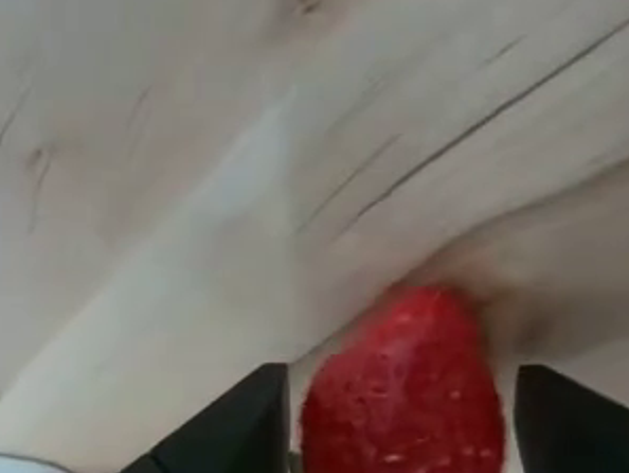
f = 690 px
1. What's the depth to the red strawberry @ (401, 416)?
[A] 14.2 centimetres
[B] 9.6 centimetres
[B] 9.6 centimetres
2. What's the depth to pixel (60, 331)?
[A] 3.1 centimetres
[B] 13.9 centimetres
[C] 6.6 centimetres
[B] 13.9 centimetres
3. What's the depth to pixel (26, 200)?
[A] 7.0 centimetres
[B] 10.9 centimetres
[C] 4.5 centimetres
[B] 10.9 centimetres
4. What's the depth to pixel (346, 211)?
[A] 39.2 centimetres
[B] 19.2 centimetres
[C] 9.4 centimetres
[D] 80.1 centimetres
[C] 9.4 centimetres
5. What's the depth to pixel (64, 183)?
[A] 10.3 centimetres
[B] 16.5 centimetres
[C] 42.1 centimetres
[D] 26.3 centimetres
[A] 10.3 centimetres
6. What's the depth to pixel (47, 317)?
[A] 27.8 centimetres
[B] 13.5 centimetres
[B] 13.5 centimetres
